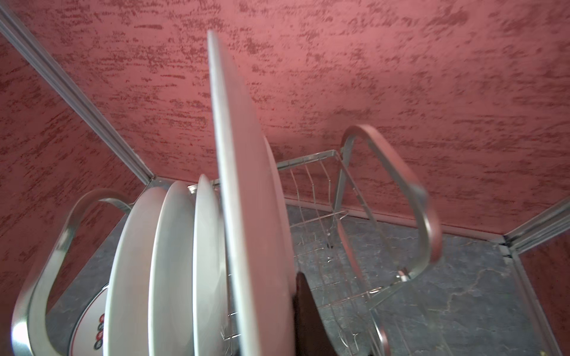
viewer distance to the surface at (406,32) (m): 0.278
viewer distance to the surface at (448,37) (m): 0.271
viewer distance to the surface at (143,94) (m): 0.499
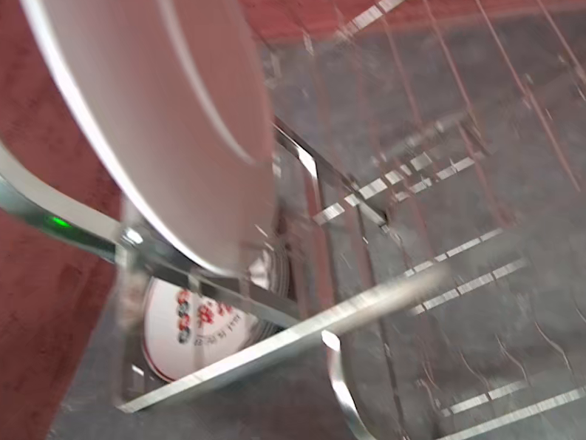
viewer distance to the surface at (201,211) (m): 0.197
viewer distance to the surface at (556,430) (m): 0.379
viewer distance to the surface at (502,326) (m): 0.433
